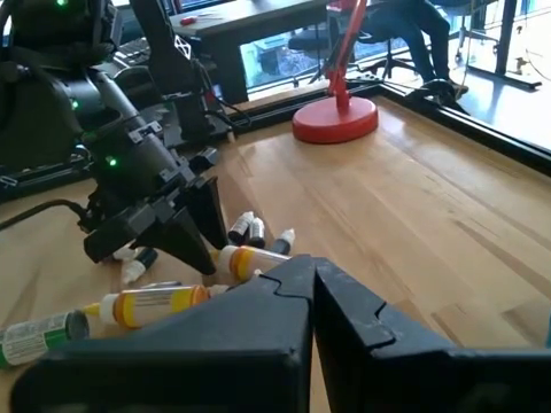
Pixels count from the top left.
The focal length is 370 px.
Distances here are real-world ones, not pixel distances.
Q: how far between pixel (532, 77) and pixel (408, 47)
A rough figure will do. Tell me briefly.
A: Best guess: 97 centimetres.
Q: how far between pixel (358, 113) and pixel (56, 91)
A rough figure will do. Tell me briefly.
A: Best guess: 47 centimetres.
Q: how far between pixel (464, 53) and pixel (71, 382)
A rough figure will do. Tell me briefly.
A: Best guess: 388 centimetres.
Q: depth of pixel (110, 272)
A rough figure will do. Tell me briefly.
A: Looks like 43 centimetres.
Q: What is the depth value of pixel (56, 91)? A rough figure will do. Tell me briefly.
A: 25 centimetres, roughly.
Q: Camera-wise, pixel (71, 382) or pixel (464, 53), which is closer? Answer in a sentence.
A: Pixel (71, 382) is closer to the camera.
Q: Quick one: depth of pixel (532, 77)? A rough figure will do. Tell me briefly.
A: Looks like 279 centimetres.
